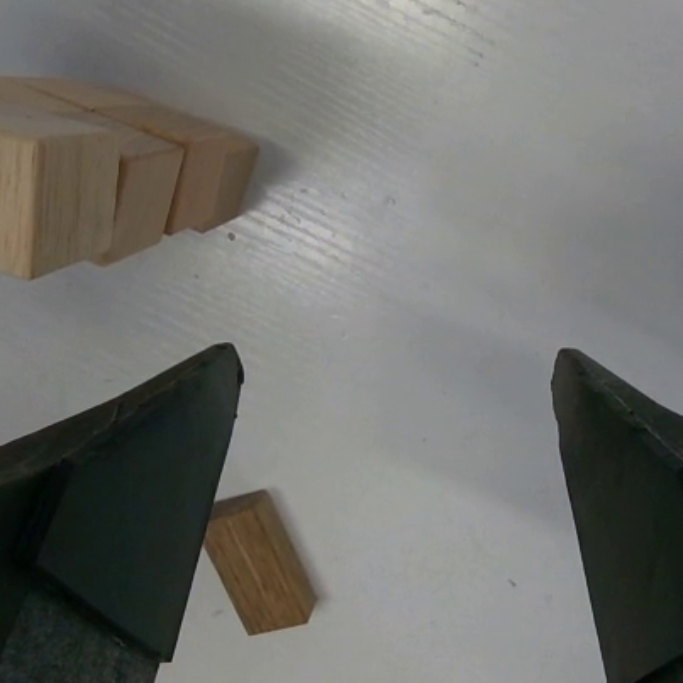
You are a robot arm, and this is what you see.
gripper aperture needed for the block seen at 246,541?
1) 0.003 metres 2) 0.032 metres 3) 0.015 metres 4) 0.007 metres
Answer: 2
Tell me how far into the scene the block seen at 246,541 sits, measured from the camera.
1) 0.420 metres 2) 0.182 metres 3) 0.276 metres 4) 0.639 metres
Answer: 3
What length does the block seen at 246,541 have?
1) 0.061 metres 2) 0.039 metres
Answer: 1
